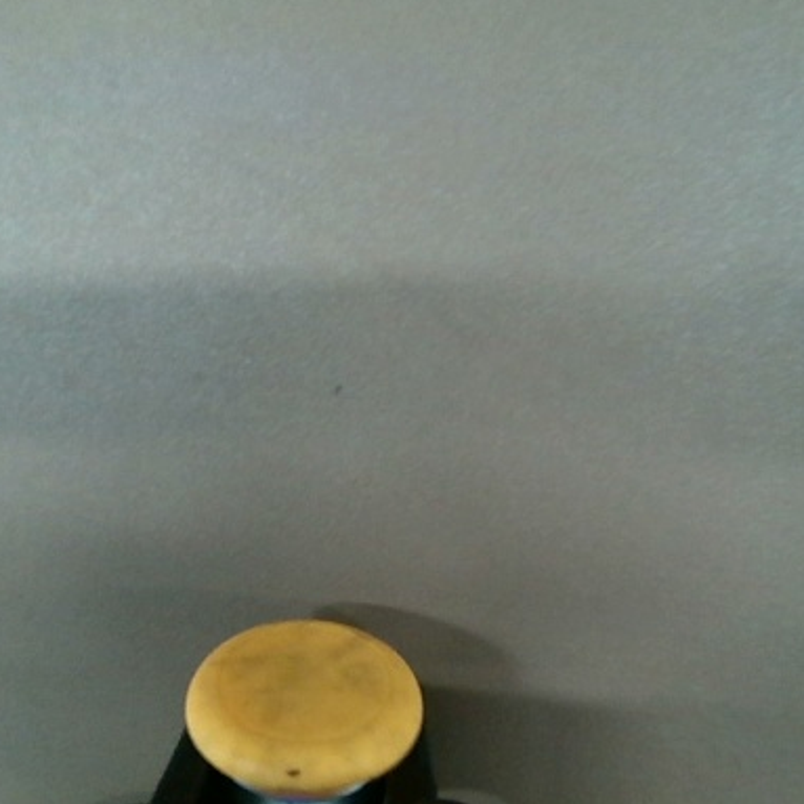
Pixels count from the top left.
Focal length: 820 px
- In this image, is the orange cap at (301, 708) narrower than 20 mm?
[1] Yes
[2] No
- 2
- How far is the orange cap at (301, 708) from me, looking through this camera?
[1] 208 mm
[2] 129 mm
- 2
